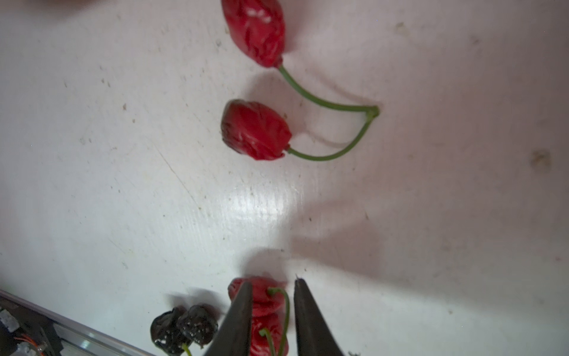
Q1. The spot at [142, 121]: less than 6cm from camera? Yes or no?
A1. no

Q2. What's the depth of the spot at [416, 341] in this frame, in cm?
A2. 10.2cm

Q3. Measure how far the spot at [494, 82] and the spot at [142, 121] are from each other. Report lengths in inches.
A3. 6.4in

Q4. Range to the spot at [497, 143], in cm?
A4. 7.0cm

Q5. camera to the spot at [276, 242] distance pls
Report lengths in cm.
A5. 11.4cm

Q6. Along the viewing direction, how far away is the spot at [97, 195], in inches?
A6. 6.2in

